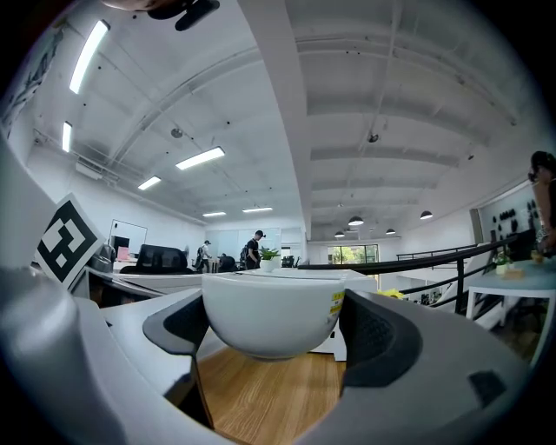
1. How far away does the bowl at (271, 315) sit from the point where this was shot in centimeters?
Roughly 7 centimetres.
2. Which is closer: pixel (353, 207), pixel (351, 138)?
The closer one is pixel (351, 138).
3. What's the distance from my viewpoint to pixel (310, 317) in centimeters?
Pixel (310, 317) sits about 7 centimetres away.
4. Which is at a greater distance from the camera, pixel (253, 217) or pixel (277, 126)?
Pixel (253, 217) sits farther back.
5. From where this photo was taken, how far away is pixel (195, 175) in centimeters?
I'd say 360 centimetres.
